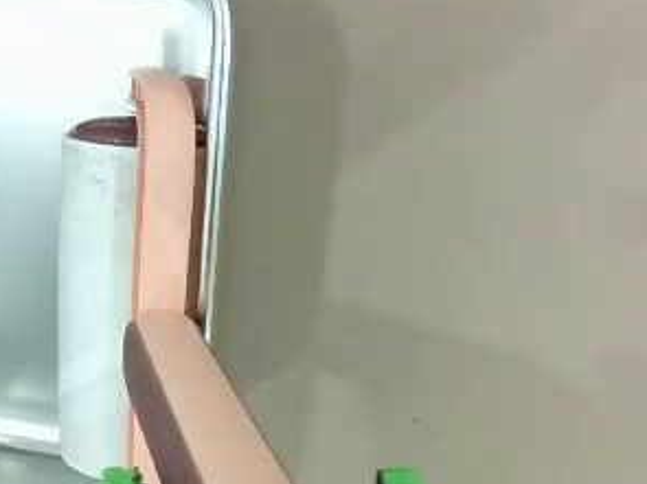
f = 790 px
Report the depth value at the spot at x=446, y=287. 0.253 m
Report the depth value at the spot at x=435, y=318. 0.256 m
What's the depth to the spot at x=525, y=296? 0.253 m
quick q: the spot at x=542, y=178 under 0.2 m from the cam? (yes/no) no
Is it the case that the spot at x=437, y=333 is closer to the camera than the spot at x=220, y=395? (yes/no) no
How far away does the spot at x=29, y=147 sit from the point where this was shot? 0.247 m
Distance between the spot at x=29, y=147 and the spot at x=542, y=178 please 0.164 m
